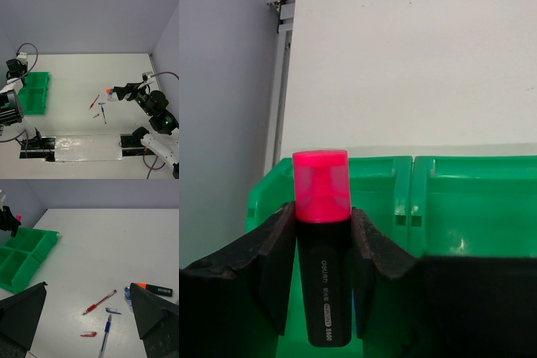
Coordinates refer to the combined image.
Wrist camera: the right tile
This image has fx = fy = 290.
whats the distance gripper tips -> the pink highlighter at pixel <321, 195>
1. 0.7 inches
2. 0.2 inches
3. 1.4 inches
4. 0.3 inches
1. 0.7 inches
